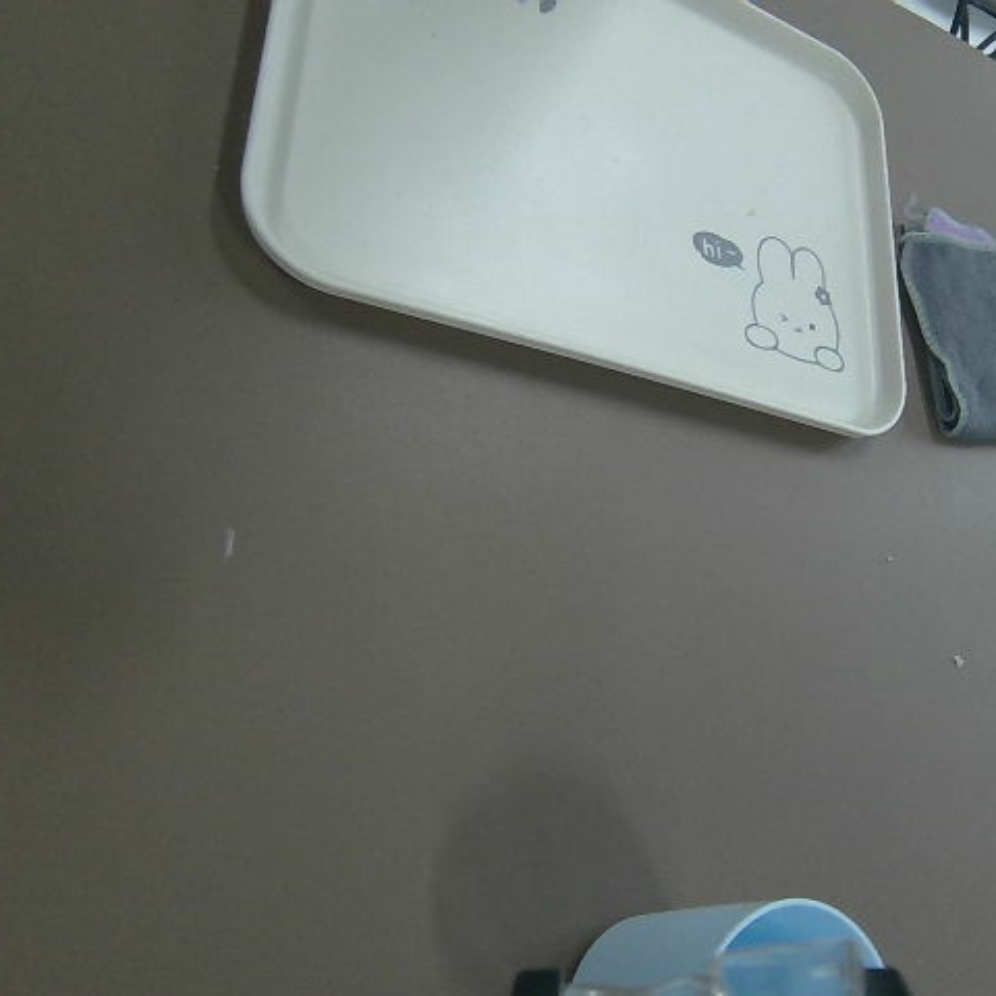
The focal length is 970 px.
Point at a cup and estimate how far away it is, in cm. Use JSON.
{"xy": [650, 949], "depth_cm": 28.5}
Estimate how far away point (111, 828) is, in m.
0.259
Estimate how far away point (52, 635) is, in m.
0.264
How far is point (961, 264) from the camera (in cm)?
52.6
